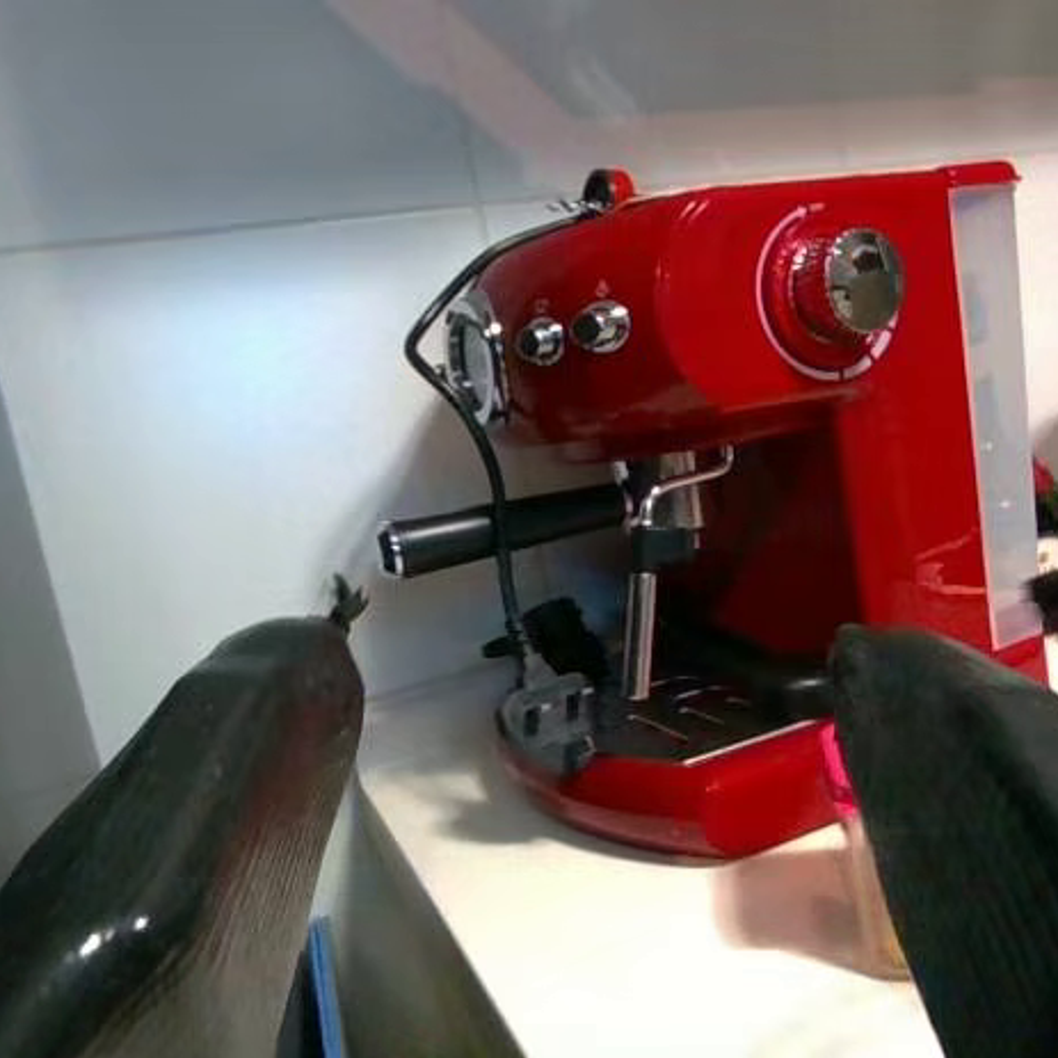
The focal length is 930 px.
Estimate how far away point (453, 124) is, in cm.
58.6
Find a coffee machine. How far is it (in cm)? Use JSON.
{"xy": [784, 359], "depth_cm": 39.6}
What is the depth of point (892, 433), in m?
0.425
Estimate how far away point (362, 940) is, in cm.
57.1
